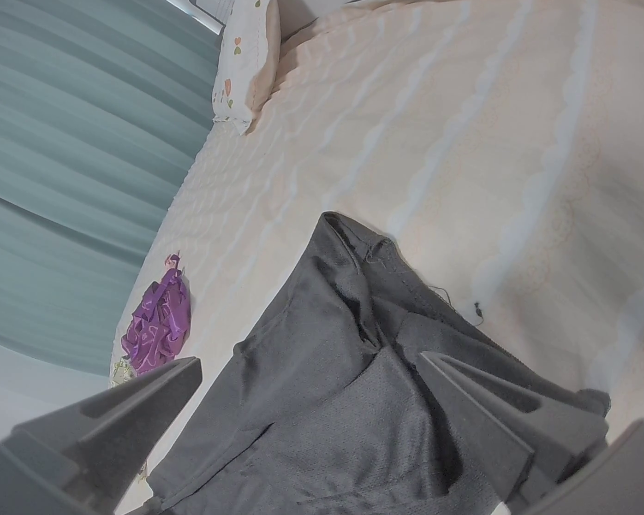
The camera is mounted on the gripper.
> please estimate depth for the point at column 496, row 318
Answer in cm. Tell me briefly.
11.0 centimeters or so.
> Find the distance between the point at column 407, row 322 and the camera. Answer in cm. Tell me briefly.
13.7 centimeters or so.
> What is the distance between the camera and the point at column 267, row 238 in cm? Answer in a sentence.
It's 29.1 centimeters away.
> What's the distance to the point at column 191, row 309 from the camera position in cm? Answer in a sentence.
The point at column 191, row 309 sits about 39.6 centimeters away.
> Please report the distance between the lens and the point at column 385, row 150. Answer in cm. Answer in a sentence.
It's roughly 20.1 centimeters from the lens.
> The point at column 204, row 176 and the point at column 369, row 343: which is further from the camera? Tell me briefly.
The point at column 204, row 176, by depth.
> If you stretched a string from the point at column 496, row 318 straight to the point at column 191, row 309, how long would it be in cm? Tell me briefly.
Best guess: 44.1 centimeters.
